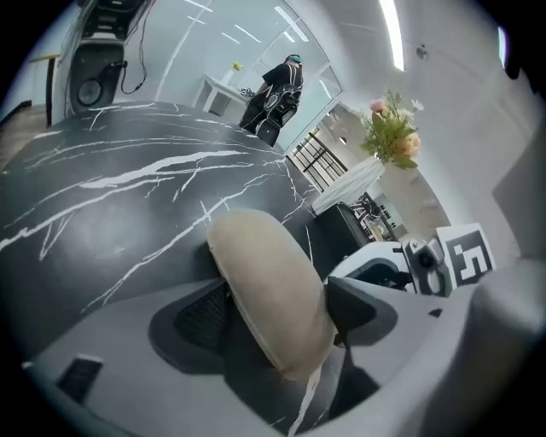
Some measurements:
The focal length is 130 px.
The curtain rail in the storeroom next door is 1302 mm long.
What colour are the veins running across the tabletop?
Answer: White
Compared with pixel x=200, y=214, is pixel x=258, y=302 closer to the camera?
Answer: yep
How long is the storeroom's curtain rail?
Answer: The curtain rail is 1302 mm long.
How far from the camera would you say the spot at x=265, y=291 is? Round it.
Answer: 3 in
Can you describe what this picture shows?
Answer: A gripper is around a beige, rounded object over a dark marbled table, with a vase of flowers and a person in dark clothes in the background.
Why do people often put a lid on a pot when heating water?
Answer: A lid keeps the heat in, so the water boils faster.
